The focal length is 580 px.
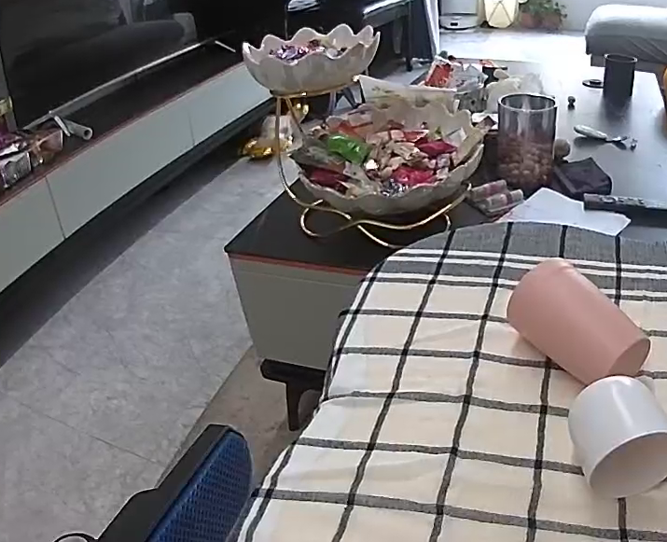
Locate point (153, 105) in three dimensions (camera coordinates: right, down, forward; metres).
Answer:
(-0.627, -0.535, 1.811)

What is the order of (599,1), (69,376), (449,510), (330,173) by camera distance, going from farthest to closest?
(599,1) → (69,376) → (330,173) → (449,510)

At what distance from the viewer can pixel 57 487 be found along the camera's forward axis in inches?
40.36

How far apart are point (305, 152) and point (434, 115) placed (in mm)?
229

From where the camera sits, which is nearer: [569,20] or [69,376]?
[69,376]

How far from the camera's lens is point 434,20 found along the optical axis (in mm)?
3202

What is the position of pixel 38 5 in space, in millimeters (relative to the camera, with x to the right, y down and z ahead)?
(-987, -798, 1503)

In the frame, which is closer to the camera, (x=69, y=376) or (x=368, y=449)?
(x=368, y=449)

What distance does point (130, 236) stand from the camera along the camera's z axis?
1.858 metres

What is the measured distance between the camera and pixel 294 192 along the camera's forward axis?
0.865 m

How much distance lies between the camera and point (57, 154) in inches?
59.05

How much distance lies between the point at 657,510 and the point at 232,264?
26.99 inches

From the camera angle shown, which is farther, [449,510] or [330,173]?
[330,173]

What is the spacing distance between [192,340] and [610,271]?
1049 mm

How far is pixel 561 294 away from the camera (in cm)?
41.9

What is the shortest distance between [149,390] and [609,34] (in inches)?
89.78

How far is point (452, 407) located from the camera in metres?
0.425

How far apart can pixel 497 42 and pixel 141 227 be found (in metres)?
2.993

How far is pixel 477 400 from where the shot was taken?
426mm

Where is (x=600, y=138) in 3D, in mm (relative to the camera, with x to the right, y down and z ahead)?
(536, -277, 1059)

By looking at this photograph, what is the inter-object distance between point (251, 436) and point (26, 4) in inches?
56.46

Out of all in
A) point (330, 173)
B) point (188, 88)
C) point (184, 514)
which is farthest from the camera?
point (188, 88)

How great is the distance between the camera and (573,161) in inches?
36.41
